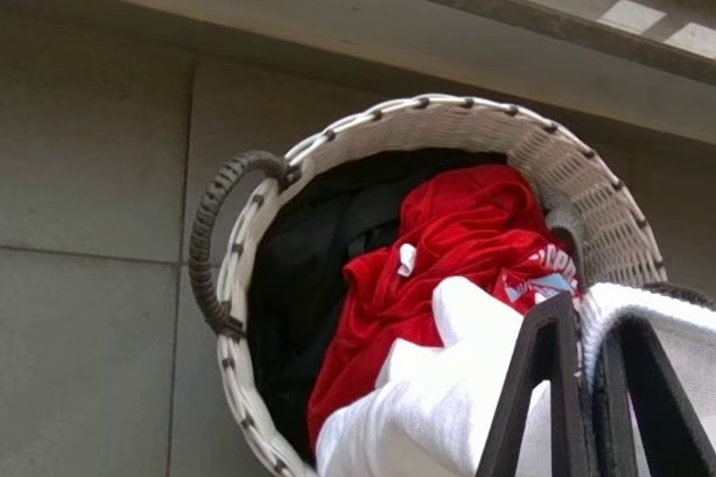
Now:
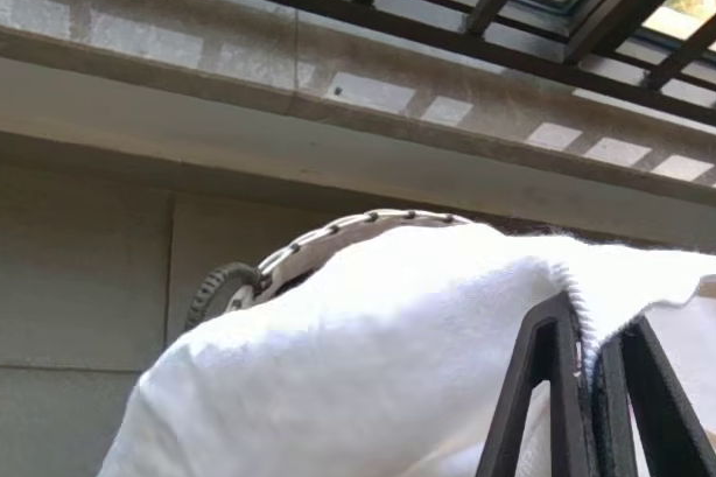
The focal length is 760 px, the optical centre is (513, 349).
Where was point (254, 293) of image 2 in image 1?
[280, 188]
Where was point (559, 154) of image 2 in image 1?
[639, 39]
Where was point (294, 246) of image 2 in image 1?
[329, 133]
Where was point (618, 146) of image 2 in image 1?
[707, 33]
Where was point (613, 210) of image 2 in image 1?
[692, 110]
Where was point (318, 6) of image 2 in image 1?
out of view
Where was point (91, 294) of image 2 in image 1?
[100, 170]
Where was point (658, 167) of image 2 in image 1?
out of view
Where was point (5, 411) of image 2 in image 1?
[5, 296]
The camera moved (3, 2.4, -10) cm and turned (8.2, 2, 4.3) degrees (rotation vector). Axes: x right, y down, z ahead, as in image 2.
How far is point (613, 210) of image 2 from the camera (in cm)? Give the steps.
Match in image 1: (692, 110)
Lens distortion: small
With the camera's turn undone = (692, 110) rotated by (-8.2, -2, -4.3) degrees = (645, 215)
Parallax in x = 645 - 613 = 32 px
Pixels from centre = 645 - 513 = 132 px
Depth = (focal length * move right - pixels from centre * move ahead) / parallax = (760 * 3 - 132 * (-10)) / 32 = (2280 - (-1320)) / 32 = 3600 / 32 = 112.5 cm
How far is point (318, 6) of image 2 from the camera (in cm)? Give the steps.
Match in image 1: out of view, so can't triangulate
Depth ≈ 79.4 cm
